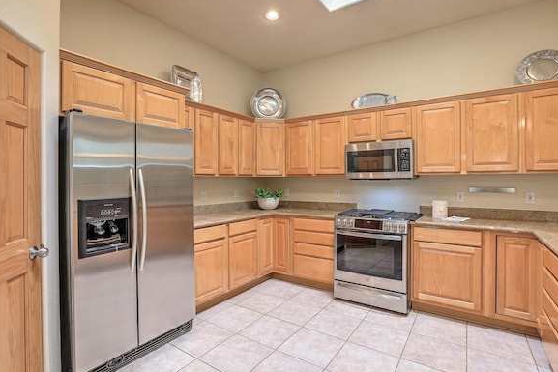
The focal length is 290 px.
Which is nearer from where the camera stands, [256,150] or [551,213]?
[551,213]

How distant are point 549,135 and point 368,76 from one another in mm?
1945

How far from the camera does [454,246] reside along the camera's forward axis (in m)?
2.66

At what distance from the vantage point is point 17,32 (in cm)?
144

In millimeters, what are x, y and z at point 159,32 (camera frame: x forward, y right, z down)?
(3110, -1296, -1666)

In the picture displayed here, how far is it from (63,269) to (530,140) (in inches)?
148

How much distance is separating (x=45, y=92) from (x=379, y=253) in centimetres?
298

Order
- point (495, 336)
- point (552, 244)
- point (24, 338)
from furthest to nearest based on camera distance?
point (495, 336), point (552, 244), point (24, 338)

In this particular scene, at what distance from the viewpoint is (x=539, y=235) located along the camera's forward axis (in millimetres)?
2167

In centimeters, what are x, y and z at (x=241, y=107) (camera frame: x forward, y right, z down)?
(419, -55, -114)

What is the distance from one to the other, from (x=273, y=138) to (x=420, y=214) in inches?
80.2

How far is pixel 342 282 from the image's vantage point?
3184 mm

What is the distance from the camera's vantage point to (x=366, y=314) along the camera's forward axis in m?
2.87

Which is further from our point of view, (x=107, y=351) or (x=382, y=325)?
(x=382, y=325)

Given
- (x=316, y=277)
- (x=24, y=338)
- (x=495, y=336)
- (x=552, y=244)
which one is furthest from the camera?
(x=316, y=277)

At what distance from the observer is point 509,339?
237 centimetres

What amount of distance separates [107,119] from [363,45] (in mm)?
3122

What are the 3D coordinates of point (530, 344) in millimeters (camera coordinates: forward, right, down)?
(2293, 1977, 1244)

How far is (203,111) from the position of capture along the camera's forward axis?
3.17m

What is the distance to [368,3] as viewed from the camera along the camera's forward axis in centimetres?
274

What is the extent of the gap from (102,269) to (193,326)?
1.09 m

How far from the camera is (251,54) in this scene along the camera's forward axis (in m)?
3.93

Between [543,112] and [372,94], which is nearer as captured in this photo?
[543,112]
